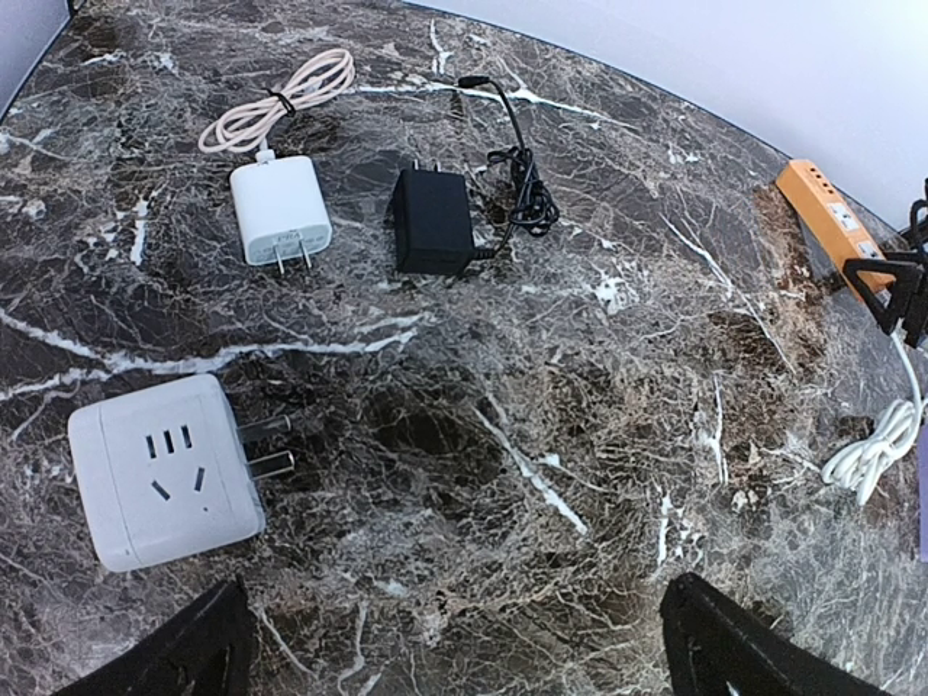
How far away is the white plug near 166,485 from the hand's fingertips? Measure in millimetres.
I estimate 102 millimetres.
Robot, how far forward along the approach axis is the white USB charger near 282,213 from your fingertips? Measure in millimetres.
154 millimetres or so.
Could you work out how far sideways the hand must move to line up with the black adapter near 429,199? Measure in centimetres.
1.4 centimetres to the left.
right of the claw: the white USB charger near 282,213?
no
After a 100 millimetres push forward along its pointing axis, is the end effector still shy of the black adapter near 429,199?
yes
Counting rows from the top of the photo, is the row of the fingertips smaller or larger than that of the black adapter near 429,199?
The row number is larger for the fingertips.
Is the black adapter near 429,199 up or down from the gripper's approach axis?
Go up.
